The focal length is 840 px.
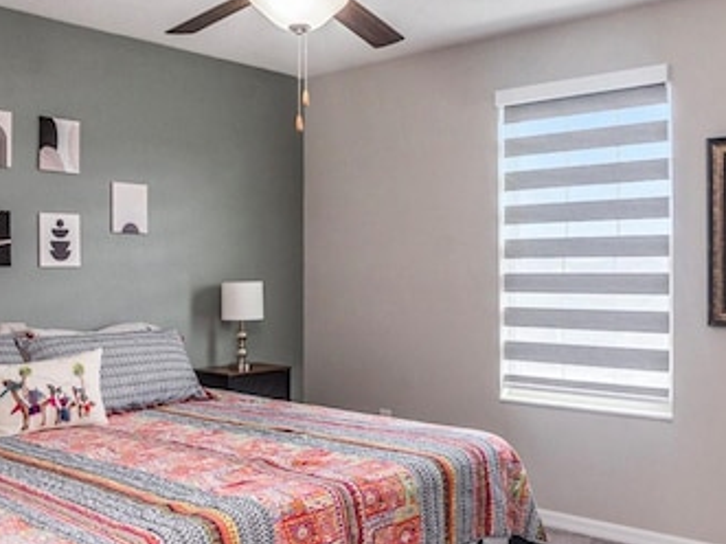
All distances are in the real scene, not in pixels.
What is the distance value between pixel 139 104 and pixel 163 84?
0.19 meters

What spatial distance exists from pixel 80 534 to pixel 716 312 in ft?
8.69

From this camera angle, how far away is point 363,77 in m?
4.88

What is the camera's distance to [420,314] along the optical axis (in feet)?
15.1

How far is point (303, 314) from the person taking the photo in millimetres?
5245

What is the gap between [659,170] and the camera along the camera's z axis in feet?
12.1

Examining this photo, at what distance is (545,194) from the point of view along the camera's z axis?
4.10 meters

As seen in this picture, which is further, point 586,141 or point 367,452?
point 586,141

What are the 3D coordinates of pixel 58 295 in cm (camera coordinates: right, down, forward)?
(-146, 11, 412)

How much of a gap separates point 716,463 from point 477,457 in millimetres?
1245

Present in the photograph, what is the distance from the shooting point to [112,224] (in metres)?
4.32

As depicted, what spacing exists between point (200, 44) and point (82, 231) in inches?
46.3

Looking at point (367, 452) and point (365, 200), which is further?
point (365, 200)

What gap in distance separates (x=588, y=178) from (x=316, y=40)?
62.8 inches

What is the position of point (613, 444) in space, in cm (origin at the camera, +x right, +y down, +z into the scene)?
(117, 80, 383)

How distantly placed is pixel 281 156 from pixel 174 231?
2.93 feet

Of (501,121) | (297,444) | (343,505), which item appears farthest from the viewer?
(501,121)

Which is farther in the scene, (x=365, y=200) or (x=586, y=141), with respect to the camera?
(x=365, y=200)

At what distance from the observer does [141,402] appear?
3.75 m

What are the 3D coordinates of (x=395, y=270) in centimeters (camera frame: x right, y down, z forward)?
(19, -1, 472)

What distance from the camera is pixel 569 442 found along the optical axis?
398cm

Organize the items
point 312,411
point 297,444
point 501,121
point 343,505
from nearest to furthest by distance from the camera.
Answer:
point 343,505 → point 297,444 → point 312,411 → point 501,121

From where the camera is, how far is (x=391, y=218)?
4.72m
